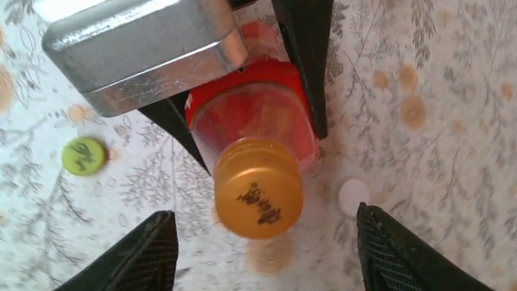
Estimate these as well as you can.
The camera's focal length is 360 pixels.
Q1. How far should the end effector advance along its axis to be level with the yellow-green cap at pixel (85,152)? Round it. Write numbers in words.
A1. Fifteen centimetres.

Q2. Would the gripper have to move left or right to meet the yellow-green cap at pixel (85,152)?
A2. Left.

